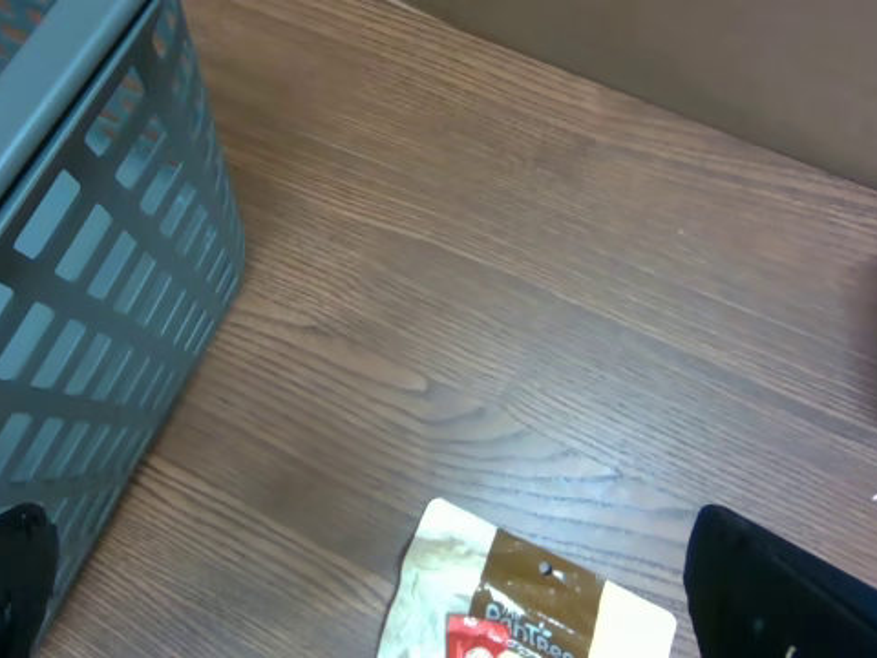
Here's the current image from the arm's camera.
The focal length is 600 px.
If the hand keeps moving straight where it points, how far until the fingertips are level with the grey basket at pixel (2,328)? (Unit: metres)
About 0.093m.
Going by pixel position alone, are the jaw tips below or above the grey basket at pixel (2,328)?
The jaw tips appear below the grey basket at pixel (2,328) in the shot.
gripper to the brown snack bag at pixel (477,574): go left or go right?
Right, judging by the image.
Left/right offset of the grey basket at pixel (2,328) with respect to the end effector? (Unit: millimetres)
Maybe 111mm left.
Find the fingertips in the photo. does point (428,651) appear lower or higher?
Point (428,651) is lower in the photo.
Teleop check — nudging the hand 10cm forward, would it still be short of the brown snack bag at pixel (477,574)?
yes
